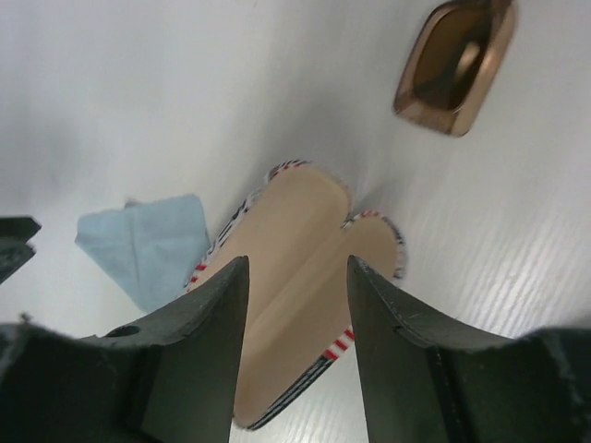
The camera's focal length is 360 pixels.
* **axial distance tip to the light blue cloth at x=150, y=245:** 8.6 centimeters
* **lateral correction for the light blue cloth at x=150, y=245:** left
